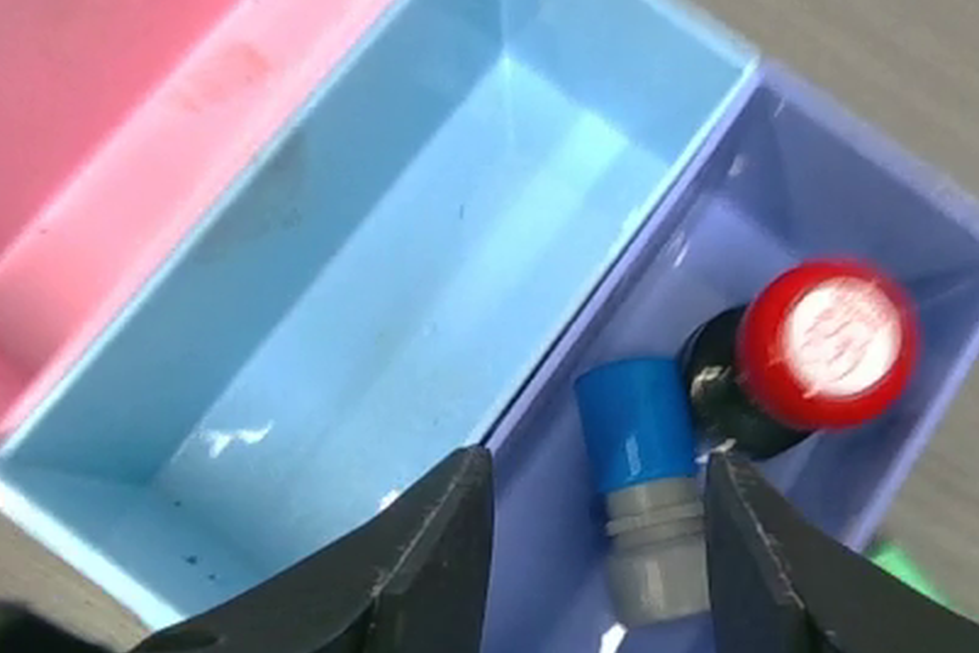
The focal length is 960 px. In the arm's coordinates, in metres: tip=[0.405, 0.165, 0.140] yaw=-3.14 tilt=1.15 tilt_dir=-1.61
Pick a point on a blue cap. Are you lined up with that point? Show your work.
Blue cap: at (634, 408)
Going straight down, the gripper lands at: (561, 535)
Offset right in the image ~ 0.016 m
Offset up in the image ~ 0.029 m
Image right, in the arm's axes = (cos(yaw), sin(yaw)) = (cos(-3.14), sin(-3.14)) = (-1.000, -0.002)
Image up, in the arm's axes = (-sin(yaw), cos(yaw)) = (0.002, -1.000)
Move = offset right * image right + offset up * image up = 0.016 * (-1.000, -0.002) + 0.029 * (0.002, -1.000) = (-0.016, -0.029) m
Goal = tip + move = (0.405, 0.165) + (-0.016, -0.029) = (0.389, 0.136) m
Length of the move = sqrt((-0.016)**2 + (-0.029)**2) = 0.033 m
Lined up (within 0.02 m)? 0.033 >= 0.02, so no
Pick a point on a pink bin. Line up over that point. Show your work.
Pink bin: at (20, 164)
Going straight down, the gripper lands at: (561, 535)
Offset right in the image ~ -0.143 m
Offset up in the image ~ 0.089 m
Image right, in the arm's axes = (cos(yaw), sin(yaw)) = (cos(-3.14), sin(-3.14)) = (-1.000, -0.002)
Image up, in the arm's axes = (-sin(yaw), cos(yaw)) = (0.002, -1.000)
Move = offset right * image right + offset up * image up = -0.143 * (-1.000, -0.002) + 0.089 * (0.002, -1.000) = (0.143, -0.089) m
Goal = tip + move = (0.405, 0.165) + (0.143, -0.089) = (0.548, 0.076) m
Length of the move = sqrt(0.143**2 + (-0.089)**2) = 0.168 m
Lined up to begin with (within 0.02 m)? 0.168 >= 0.02, so no
